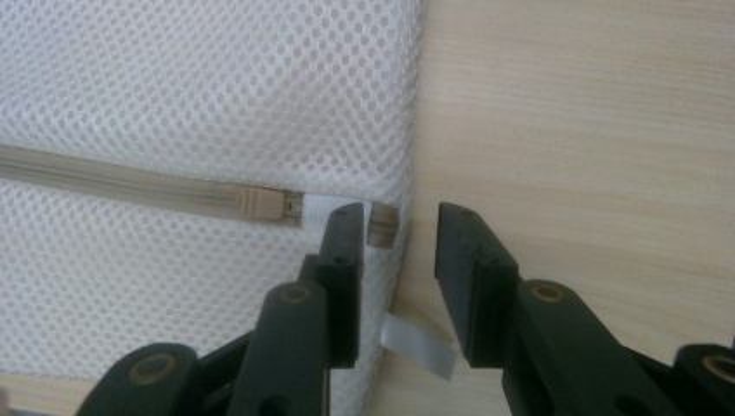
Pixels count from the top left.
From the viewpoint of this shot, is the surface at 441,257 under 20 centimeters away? Yes
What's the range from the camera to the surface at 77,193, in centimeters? 14.3
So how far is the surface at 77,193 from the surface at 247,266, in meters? 0.076
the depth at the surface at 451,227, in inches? 3.6
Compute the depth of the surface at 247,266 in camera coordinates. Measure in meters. 0.128
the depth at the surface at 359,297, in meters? 0.080
